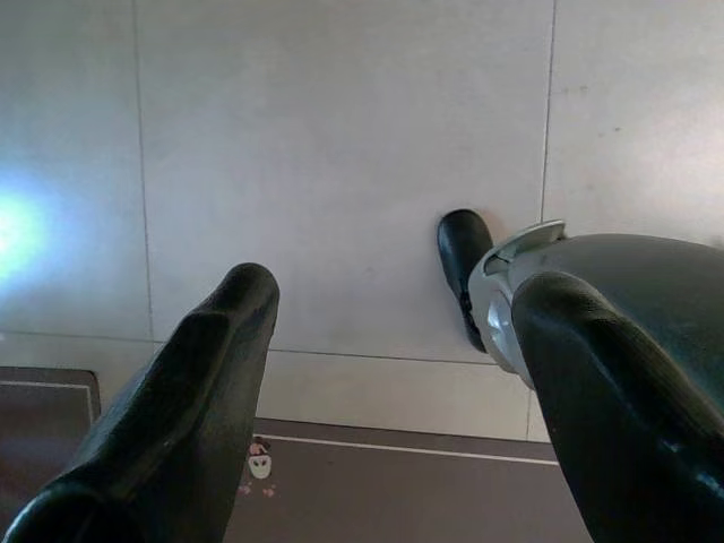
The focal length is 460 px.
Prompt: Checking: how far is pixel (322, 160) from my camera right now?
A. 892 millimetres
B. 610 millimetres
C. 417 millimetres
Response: B. 610 millimetres

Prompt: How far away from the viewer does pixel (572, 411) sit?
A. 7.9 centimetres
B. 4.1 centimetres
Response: A. 7.9 centimetres

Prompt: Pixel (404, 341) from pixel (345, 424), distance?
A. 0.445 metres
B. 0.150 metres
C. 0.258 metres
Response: B. 0.150 metres

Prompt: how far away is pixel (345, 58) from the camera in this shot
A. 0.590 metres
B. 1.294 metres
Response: A. 0.590 metres

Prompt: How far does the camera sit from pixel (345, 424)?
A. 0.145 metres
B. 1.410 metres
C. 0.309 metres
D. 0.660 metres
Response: D. 0.660 metres

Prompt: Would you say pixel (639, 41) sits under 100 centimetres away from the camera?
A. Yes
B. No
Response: A. Yes

